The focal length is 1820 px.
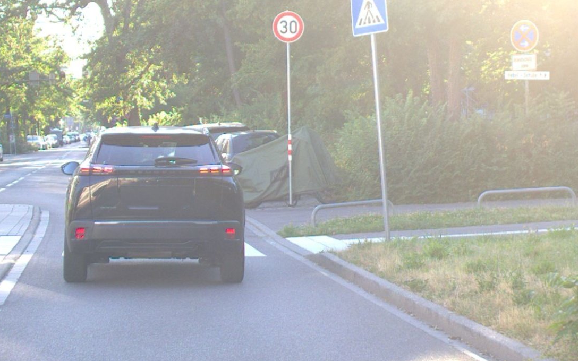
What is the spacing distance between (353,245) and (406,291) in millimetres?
6818

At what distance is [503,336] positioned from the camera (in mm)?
11968

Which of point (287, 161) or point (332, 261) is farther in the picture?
point (287, 161)

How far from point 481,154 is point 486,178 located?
462mm

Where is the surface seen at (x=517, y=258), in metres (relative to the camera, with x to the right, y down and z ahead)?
(2.27, 0.77, 18.08)

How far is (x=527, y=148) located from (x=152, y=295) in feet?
63.4

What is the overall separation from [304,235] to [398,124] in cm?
925

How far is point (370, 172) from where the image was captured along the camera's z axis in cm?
3469

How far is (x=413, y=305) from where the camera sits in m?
15.3

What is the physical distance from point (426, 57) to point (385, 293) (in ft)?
86.3

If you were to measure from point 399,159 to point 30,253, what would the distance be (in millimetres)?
13922

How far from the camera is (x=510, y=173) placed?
3436cm

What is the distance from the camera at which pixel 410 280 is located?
16.6m

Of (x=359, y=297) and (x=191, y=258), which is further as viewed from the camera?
(x=191, y=258)

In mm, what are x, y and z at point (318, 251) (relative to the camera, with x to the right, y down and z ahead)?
(363, 873, 22461)

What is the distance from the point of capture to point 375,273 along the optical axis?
57.6 feet

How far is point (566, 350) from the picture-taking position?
11.1m

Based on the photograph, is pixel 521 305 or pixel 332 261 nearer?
pixel 521 305

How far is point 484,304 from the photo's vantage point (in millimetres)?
13864

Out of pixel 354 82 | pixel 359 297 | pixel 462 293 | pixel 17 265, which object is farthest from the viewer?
pixel 354 82

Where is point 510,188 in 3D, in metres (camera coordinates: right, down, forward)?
(3.48, 0.13, 28.62)

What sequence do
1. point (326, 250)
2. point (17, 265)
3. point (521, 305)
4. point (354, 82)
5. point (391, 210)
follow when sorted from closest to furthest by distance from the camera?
1. point (521, 305)
2. point (17, 265)
3. point (326, 250)
4. point (391, 210)
5. point (354, 82)

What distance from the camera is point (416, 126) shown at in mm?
34556
